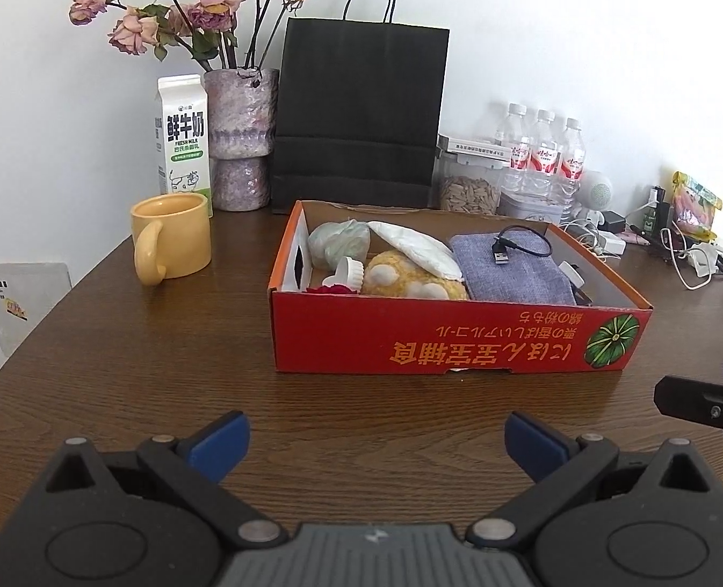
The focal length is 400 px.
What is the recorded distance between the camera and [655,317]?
432 mm

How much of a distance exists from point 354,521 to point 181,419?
0.136 m

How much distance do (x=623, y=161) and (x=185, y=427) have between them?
0.913 m

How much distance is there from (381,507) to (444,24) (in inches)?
28.81

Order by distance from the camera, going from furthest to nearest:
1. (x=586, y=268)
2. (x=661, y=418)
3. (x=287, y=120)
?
(x=287, y=120)
(x=586, y=268)
(x=661, y=418)

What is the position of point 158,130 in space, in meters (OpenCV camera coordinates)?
(-0.307, -0.248, 0.516)

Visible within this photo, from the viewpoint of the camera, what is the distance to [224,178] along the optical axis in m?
0.618

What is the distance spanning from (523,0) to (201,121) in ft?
2.010

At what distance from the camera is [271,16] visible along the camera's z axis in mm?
568

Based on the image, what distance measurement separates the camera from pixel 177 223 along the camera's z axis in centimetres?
39.4

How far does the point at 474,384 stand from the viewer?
30.0 centimetres

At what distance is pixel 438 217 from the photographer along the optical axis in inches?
18.60

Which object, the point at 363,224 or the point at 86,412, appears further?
the point at 363,224

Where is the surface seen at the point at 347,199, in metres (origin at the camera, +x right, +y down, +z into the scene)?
(-0.023, -0.151, 0.635)

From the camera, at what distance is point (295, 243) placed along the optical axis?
37.2 centimetres

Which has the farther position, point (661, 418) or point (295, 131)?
point (295, 131)

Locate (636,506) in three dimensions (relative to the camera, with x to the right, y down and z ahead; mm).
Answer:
(50, 38, 52)

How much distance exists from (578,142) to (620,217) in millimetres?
202

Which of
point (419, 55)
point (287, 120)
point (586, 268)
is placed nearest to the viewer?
point (586, 268)

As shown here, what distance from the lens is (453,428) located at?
25.9cm

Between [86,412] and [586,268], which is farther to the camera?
[586,268]

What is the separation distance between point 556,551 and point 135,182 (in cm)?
86.6

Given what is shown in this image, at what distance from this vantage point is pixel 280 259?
30.6cm
